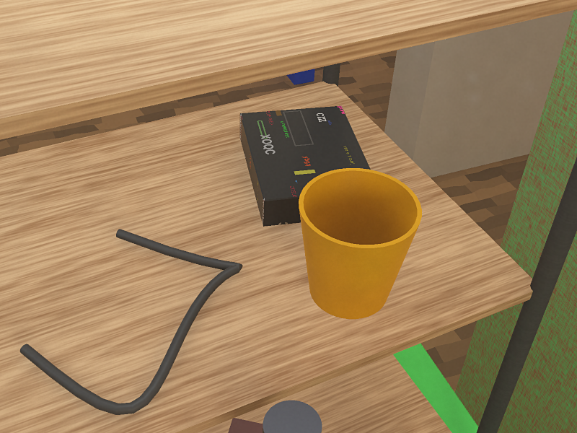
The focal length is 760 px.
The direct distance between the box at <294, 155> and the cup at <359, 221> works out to 0.102m.
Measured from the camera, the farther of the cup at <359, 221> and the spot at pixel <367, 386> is the spot at pixel <367, 386>.
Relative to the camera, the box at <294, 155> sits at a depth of 0.611m.
